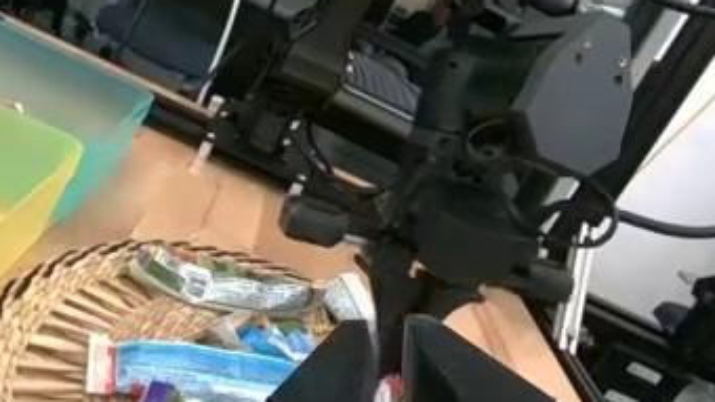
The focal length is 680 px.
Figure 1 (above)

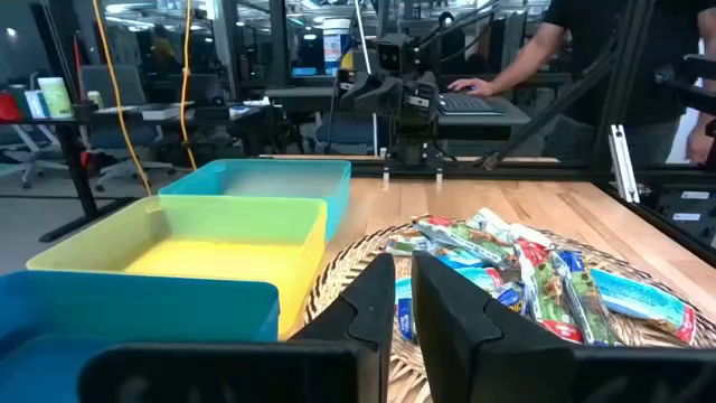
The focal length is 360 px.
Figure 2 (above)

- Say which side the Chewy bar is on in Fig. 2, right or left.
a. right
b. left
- a
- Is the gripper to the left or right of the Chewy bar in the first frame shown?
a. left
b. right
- b
